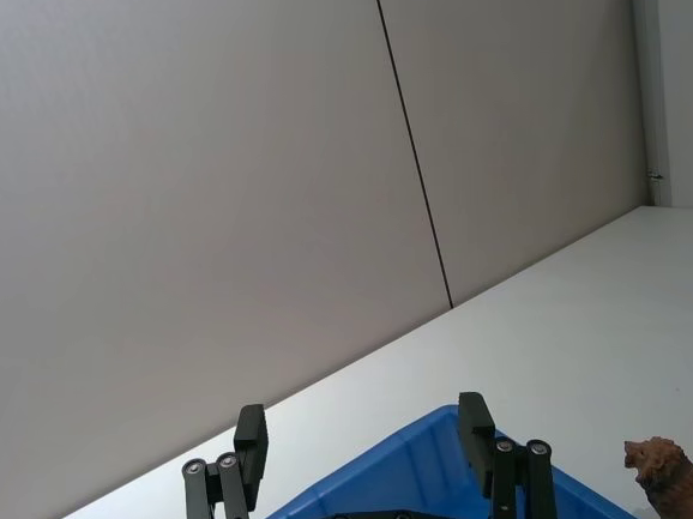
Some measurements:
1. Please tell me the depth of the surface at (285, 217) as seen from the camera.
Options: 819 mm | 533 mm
533 mm
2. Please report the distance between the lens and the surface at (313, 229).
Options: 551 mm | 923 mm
551 mm
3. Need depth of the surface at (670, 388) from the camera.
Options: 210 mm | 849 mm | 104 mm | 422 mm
422 mm
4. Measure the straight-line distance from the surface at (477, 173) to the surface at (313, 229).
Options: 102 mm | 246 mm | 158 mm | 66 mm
246 mm
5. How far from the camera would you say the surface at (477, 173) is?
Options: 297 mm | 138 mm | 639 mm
639 mm
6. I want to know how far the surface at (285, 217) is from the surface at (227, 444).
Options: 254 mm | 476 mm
254 mm
